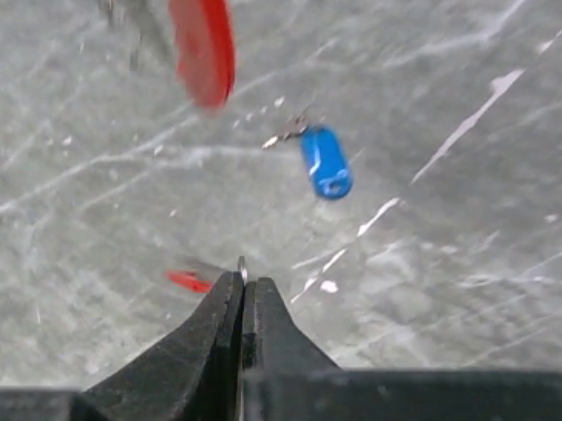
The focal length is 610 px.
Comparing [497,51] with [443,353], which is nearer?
[443,353]

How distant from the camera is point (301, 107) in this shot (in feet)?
1.25

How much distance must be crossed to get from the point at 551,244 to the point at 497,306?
44 millimetres

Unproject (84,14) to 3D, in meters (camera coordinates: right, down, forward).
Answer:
(-0.150, -0.149, 0.459)

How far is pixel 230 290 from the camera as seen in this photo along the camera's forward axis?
0.13m

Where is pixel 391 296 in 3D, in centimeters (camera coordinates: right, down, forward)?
(5.7, 4.5, 31.5)

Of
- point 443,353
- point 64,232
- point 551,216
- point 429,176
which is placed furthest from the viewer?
point 64,232

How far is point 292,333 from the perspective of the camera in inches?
4.00

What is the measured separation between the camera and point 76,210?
0.38 m

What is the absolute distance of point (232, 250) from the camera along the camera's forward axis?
344 millimetres

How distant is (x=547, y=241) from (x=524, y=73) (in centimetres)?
11.0

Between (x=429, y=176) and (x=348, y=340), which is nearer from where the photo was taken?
(x=348, y=340)

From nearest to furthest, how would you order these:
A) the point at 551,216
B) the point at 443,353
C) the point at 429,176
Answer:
the point at 443,353, the point at 551,216, the point at 429,176

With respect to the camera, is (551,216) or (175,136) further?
(175,136)

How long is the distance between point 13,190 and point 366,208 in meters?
0.23

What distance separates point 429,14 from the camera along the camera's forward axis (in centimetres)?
39.8

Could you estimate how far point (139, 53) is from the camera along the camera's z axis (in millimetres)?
429

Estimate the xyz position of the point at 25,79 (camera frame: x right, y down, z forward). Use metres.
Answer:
(-0.186, -0.096, 0.438)

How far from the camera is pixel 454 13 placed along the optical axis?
15.54 inches

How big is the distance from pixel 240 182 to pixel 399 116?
0.338ft

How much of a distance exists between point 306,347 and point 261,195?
0.864 ft

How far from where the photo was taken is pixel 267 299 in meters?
0.12

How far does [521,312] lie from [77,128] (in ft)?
0.97
